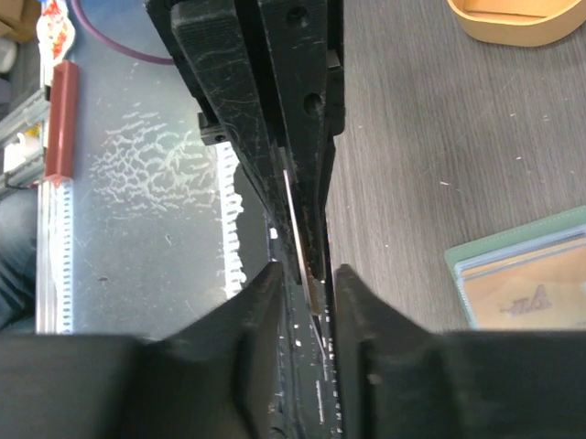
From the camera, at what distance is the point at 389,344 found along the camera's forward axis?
74mm

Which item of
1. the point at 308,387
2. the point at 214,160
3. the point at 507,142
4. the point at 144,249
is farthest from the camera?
the point at 144,249

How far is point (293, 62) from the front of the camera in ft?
0.469

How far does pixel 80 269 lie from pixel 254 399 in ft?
2.086

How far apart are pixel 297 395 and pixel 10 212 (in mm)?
721

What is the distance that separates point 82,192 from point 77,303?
0.572ft

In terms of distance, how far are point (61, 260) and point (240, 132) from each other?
626mm

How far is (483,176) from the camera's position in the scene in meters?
0.302

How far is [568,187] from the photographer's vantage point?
0.880ft

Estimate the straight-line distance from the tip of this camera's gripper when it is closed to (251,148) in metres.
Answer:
0.054

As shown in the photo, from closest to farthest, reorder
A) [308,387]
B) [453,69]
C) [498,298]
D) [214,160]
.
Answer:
[498,298]
[453,69]
[308,387]
[214,160]

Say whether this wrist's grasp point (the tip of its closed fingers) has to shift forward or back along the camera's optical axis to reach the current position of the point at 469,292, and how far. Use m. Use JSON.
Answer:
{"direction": "forward", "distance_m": 0.133}

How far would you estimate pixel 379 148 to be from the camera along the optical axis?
0.357 m

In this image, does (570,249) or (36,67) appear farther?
(36,67)

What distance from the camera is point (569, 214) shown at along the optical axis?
26.1cm

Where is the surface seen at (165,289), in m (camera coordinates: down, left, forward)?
(0.088, 0.160, 0.507)

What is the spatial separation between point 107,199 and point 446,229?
49.5 centimetres

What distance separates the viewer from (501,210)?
29.3cm

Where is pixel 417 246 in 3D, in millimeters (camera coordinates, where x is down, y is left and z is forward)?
(23, -105, 327)

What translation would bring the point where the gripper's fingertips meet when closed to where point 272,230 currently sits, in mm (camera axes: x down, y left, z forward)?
(-9, 26, 268)

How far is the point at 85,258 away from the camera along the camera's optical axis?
2.047ft

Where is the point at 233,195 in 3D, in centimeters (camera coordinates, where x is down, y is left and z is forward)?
(-2.7, 6.6, 45.3)

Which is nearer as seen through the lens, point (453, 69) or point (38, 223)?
point (453, 69)

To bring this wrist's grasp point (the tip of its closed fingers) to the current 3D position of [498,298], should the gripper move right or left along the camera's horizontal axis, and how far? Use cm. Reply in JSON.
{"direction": "right", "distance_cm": 14.1}

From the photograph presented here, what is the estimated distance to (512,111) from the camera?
295 millimetres

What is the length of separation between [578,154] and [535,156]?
27mm

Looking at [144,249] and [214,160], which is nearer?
[214,160]
